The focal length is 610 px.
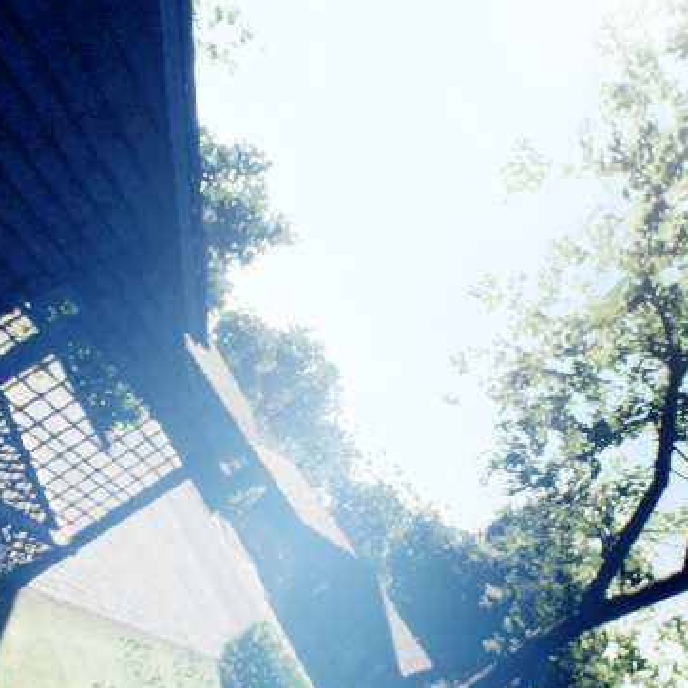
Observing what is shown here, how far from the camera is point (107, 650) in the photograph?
10380mm

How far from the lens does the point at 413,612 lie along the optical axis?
59.3 metres

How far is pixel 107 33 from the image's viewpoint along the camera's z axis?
5118mm

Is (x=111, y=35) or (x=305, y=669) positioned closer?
(x=111, y=35)

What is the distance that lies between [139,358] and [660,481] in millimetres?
12868

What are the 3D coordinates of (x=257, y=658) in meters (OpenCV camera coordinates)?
(-2.69, 9.73, 17.41)

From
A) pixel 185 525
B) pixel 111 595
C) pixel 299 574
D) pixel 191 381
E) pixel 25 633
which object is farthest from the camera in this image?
pixel 299 574

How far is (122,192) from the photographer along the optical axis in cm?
599

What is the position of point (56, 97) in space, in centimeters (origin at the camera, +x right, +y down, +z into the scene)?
(-232, -192, 517)

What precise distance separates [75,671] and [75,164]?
7.72 m

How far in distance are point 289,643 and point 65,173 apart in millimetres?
32837

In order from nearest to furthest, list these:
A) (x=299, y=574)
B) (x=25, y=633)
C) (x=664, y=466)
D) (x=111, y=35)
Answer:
(x=111, y=35) → (x=25, y=633) → (x=664, y=466) → (x=299, y=574)

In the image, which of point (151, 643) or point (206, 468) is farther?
point (151, 643)

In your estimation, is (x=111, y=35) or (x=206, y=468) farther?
(x=206, y=468)

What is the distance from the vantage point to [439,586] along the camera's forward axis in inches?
2217

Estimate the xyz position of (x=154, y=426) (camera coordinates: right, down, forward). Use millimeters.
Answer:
(-11766, 5292, 36917)

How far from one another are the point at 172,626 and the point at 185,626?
122 centimetres

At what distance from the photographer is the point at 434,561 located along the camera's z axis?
59.7m

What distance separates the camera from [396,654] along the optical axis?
34.8 meters

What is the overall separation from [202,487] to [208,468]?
133 centimetres

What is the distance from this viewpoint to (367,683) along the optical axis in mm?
38913

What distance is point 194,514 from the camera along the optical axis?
29.9m

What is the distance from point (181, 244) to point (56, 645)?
6.99m
